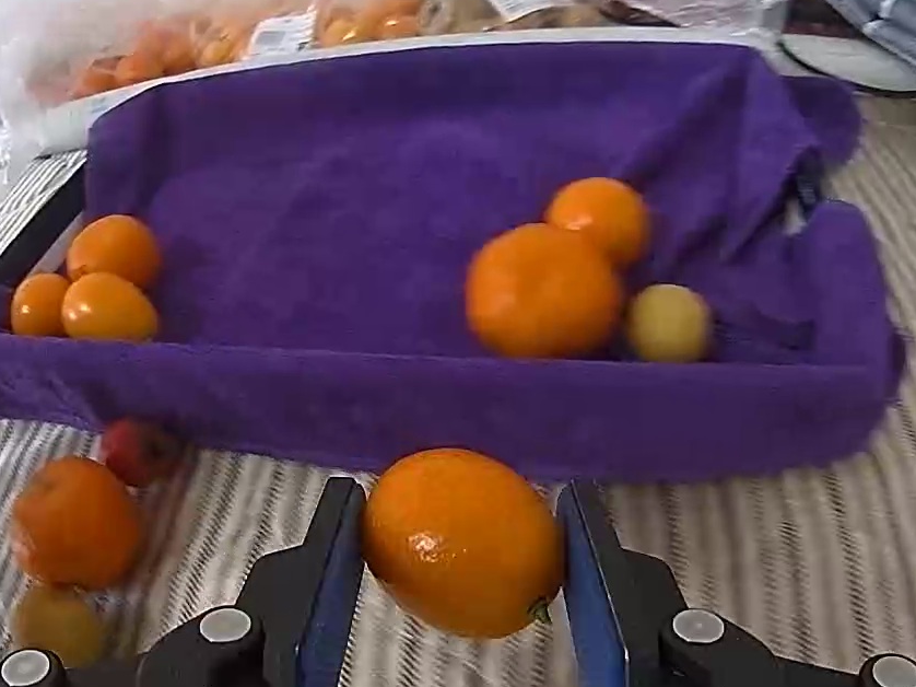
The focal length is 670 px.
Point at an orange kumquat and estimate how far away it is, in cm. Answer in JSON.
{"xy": [460, 543], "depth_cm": 10.2}
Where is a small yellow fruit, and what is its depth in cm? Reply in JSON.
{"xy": [668, 324], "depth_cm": 17.6}
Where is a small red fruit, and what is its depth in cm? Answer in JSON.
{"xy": [138, 453], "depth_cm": 18.3}
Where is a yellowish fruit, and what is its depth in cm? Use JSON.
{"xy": [58, 625], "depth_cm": 14.0}
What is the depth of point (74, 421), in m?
0.211
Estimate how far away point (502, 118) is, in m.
0.305
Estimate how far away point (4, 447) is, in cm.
21.5
